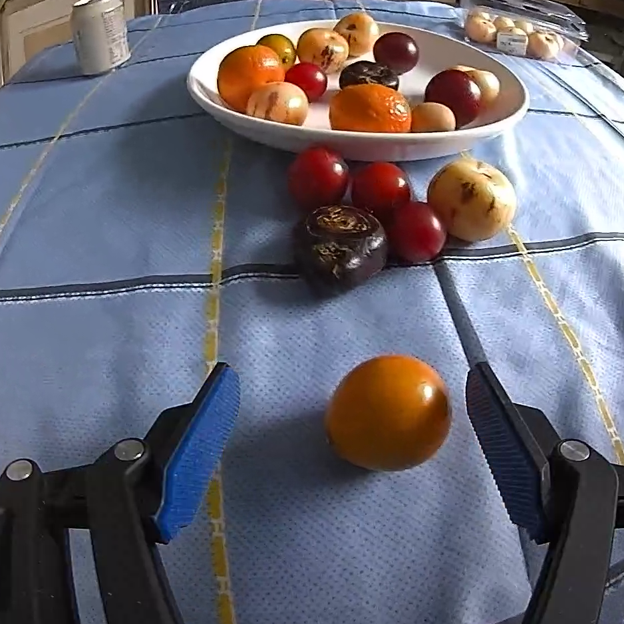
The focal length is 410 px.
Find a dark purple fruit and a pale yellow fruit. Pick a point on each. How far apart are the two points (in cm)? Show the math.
Dark purple fruit: pixel (340, 243), depth ≈ 17.1 cm
Pale yellow fruit: pixel (472, 200), depth ≈ 18.0 cm
Gap across the image ≈ 6.3 cm
Depth gap = 18.0 − 17.1 = 0.9 cm
Straight-line distance = √(gap across the image² + depth gap²) = √(6.3² + 0.9²) = 6.4 cm
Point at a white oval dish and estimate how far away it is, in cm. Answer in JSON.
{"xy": [233, 114], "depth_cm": 20.9}
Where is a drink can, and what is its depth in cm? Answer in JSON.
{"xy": [99, 32], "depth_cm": 32.3}
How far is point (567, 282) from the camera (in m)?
0.194
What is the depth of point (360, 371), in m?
0.120
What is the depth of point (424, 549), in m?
0.108
